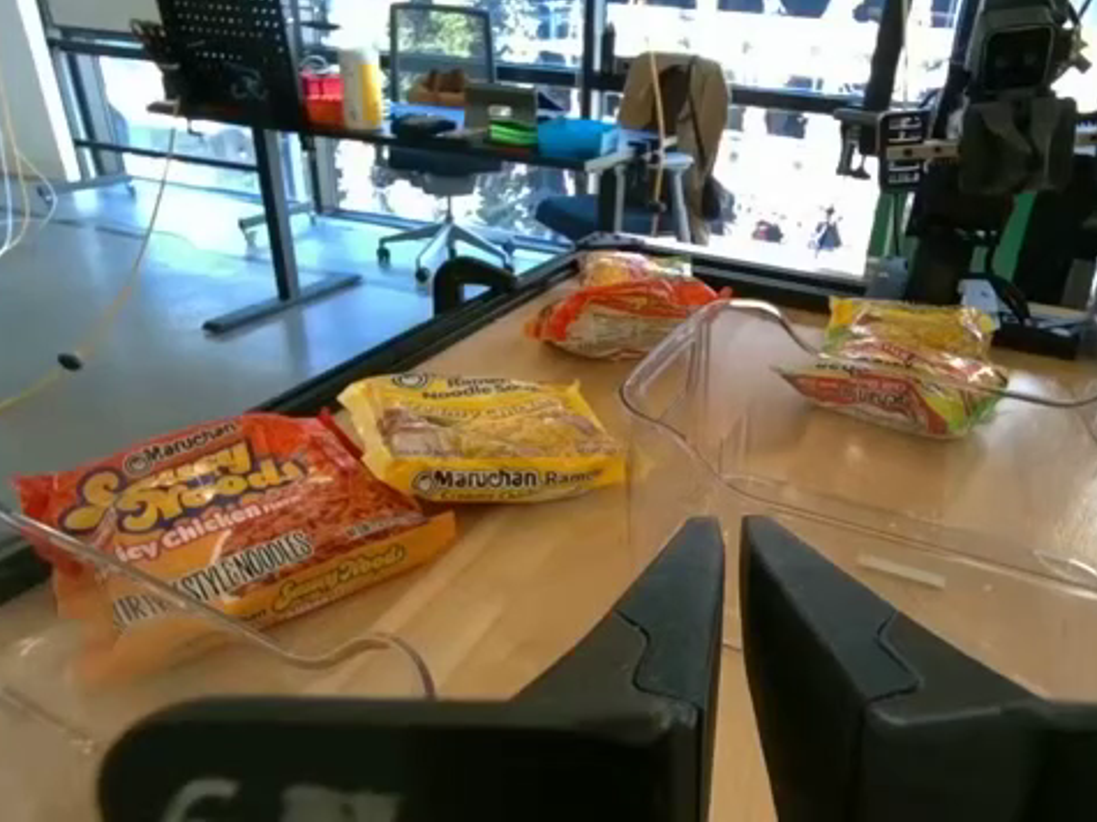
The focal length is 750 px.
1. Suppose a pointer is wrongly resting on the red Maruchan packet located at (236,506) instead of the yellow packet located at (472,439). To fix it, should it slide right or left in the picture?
Right
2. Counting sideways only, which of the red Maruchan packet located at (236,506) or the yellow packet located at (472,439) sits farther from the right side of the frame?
The red Maruchan packet
